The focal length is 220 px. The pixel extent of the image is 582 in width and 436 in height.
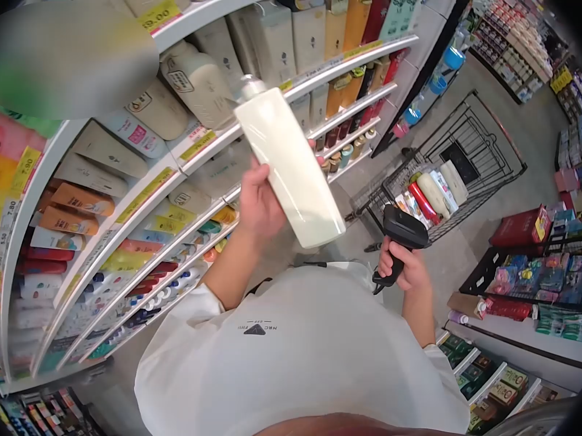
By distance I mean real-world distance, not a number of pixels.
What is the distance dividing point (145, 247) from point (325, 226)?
63.6 cm

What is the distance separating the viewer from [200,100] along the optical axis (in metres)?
0.35

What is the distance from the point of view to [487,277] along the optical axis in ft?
3.99

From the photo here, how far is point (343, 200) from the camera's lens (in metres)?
1.54

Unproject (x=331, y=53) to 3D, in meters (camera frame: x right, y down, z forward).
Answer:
(0.104, -0.405, 0.434)

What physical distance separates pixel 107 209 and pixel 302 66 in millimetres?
600

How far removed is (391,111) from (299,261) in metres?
1.11

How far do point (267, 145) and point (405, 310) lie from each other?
0.41 meters

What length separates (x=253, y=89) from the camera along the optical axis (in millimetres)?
261

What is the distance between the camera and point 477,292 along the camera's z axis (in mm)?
1161

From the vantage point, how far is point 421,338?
356mm

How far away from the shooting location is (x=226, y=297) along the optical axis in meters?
0.36

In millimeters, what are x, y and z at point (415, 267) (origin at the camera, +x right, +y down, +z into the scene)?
(220, 85, 342)

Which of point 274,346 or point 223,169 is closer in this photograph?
point 274,346

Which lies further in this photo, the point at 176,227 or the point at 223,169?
the point at 176,227

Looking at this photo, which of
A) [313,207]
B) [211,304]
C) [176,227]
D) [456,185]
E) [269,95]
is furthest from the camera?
[456,185]

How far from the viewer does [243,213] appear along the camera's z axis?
29.9 cm

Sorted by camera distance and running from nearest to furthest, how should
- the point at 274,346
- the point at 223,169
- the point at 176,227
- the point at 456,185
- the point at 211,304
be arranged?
the point at 274,346 < the point at 211,304 < the point at 223,169 < the point at 176,227 < the point at 456,185

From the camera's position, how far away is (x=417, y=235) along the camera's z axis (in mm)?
331

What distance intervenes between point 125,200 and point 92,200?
96 mm

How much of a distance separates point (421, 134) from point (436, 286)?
1274 millimetres

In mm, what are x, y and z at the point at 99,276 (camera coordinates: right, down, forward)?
(-660, 199, 539)
